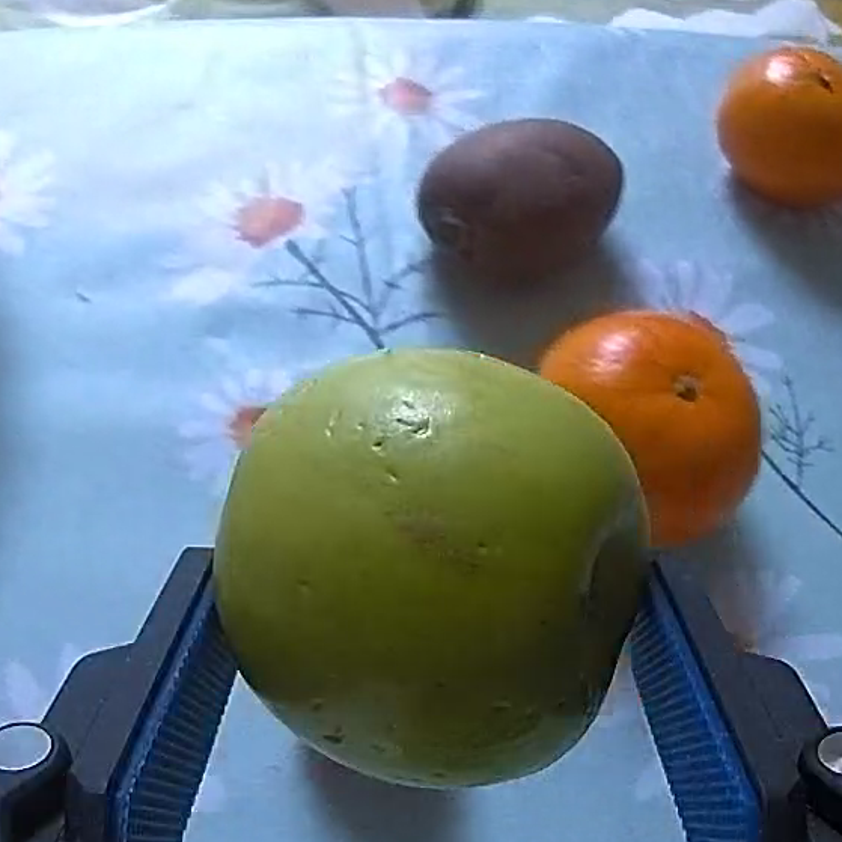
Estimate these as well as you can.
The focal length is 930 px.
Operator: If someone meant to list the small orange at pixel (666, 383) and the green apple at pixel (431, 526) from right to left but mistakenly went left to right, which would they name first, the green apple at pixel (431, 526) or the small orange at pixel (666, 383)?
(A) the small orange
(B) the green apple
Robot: (B) the green apple
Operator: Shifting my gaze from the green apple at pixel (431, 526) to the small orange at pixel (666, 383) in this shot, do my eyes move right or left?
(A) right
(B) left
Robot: (A) right
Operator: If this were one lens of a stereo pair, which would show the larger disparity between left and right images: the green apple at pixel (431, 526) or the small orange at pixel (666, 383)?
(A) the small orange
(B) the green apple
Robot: (B) the green apple
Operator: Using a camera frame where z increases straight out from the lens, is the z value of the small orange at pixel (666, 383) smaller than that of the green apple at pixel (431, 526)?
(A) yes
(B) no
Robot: (B) no
